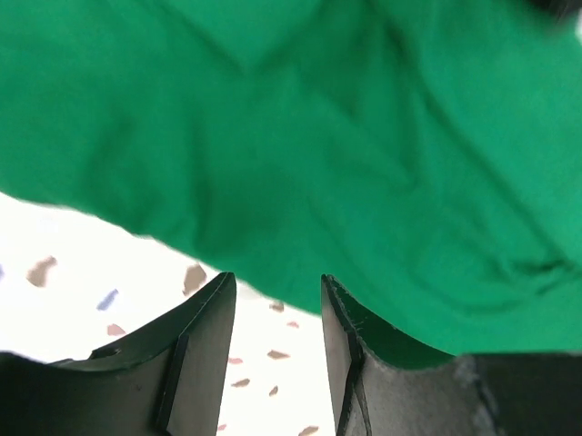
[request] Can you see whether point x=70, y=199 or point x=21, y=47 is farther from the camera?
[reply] point x=70, y=199
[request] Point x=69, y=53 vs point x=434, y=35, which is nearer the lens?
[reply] point x=69, y=53
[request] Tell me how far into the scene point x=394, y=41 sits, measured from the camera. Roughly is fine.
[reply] about 17 centimetres
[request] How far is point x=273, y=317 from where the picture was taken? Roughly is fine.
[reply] about 22 centimetres
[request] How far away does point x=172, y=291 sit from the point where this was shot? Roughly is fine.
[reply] about 20 centimetres
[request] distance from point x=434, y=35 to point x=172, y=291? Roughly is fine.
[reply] about 19 centimetres
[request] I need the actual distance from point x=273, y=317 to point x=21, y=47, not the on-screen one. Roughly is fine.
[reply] about 18 centimetres
